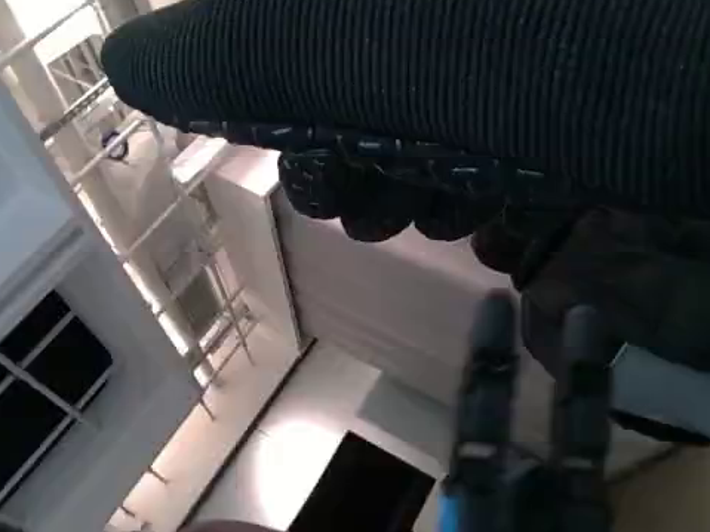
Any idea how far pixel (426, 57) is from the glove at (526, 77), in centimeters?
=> 1.1 cm.
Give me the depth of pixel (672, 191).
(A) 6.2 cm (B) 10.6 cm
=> (A) 6.2 cm
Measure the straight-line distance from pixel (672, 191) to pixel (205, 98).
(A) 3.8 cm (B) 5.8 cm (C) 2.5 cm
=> (B) 5.8 cm
